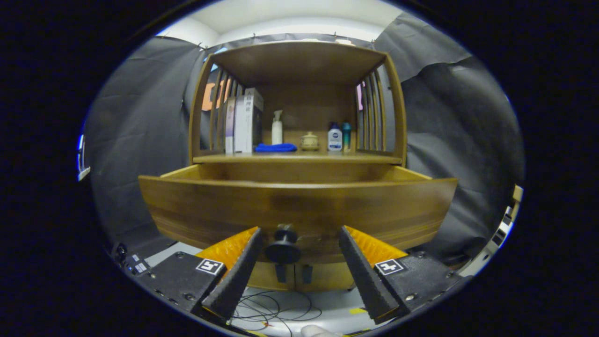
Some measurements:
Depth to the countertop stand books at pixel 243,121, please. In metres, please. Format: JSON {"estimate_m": 0.469}
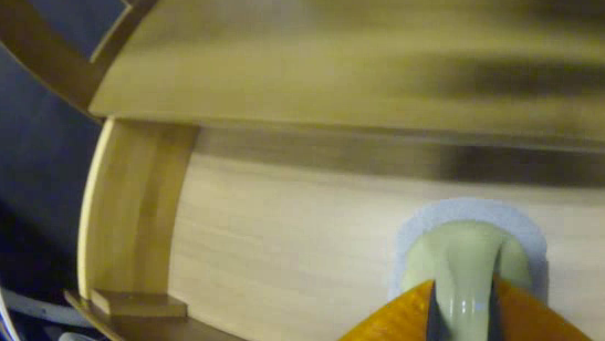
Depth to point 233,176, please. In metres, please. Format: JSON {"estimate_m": 0.308}
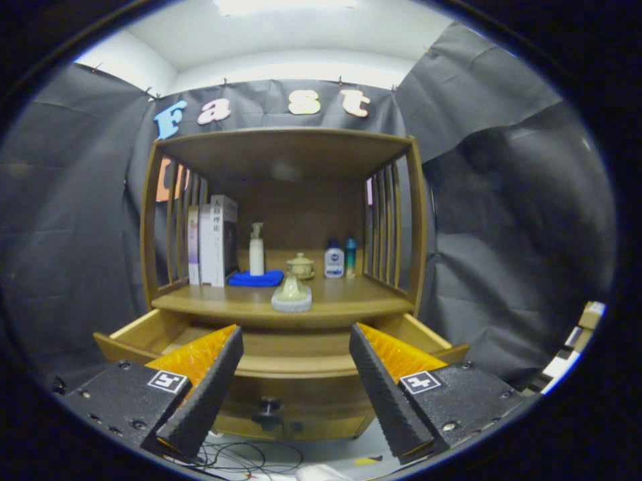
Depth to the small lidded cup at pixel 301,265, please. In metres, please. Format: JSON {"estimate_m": 0.619}
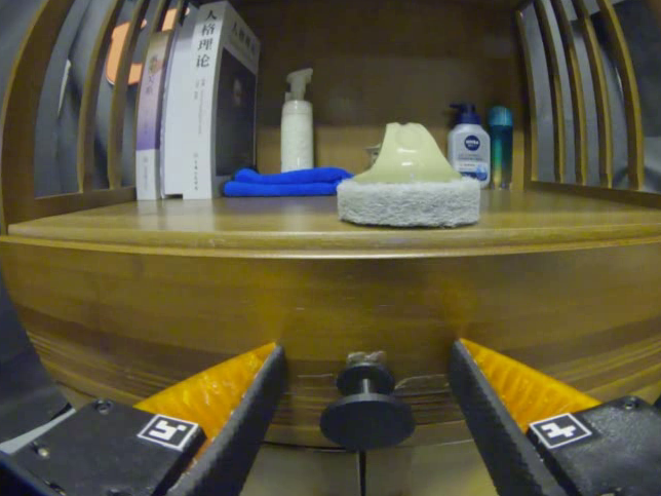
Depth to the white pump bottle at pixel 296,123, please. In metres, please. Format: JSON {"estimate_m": 0.407}
